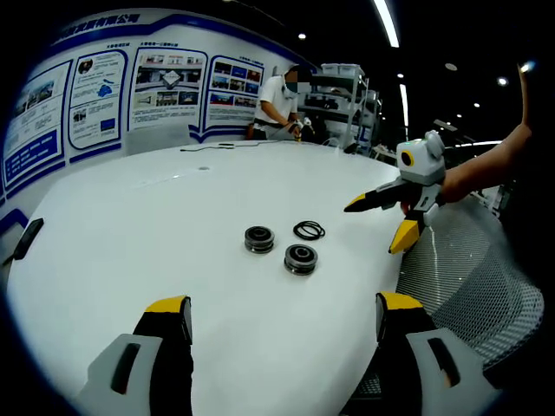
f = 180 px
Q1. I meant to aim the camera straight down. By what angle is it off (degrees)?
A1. 63

